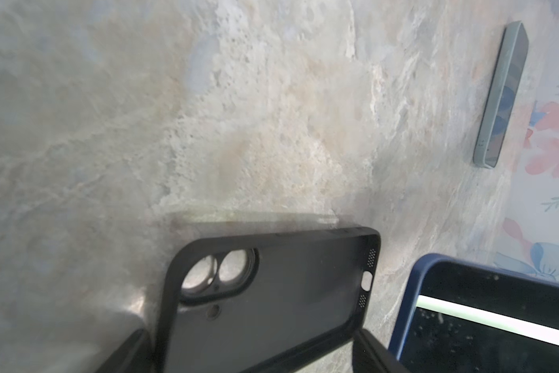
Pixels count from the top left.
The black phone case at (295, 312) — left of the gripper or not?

nope

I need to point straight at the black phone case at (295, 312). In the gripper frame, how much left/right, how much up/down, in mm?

26mm to the right, 33mm down

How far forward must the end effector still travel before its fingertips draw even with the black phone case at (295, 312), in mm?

approximately 40mm

